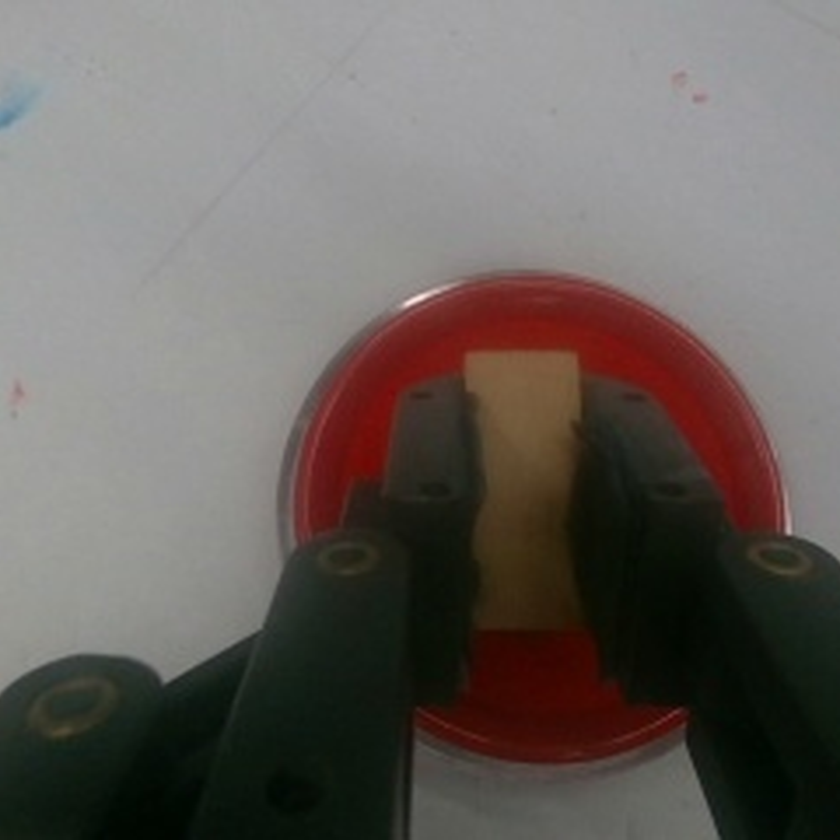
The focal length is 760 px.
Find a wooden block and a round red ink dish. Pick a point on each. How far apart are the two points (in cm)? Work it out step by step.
Wooden block: at (523, 383), depth ≈ 9.6 cm
Round red ink dish: at (537, 712), depth ≈ 10.8 cm
Difference across the image ≈ 4.6 cm
Depth difference = 10.8 - 9.6 = 1.2 cm
Total distance = √(difference across the image² + depth difference²) = √(4.6² + 1.2²) = 4.8 cm
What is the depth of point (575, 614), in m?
0.091
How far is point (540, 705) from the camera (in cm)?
10.8
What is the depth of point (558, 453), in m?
0.094
